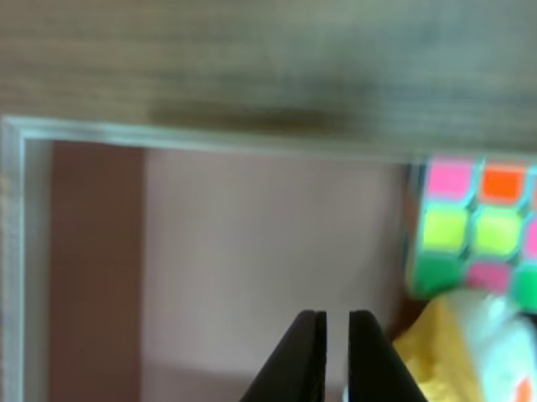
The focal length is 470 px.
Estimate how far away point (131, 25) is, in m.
0.227
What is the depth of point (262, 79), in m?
0.226
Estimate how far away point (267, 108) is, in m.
0.228
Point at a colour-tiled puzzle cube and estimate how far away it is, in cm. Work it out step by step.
Location: (493, 221)
Opposite edges: (486, 288), (499, 160)
Span in the image = √((499 − 486)² + (288 − 160)²) = 129 px
Physical span ≈ 4.7 cm
Distance = focal length × physical span ÷ span in the image = 470 × 4.7 ÷ 129 = 17.1 cm
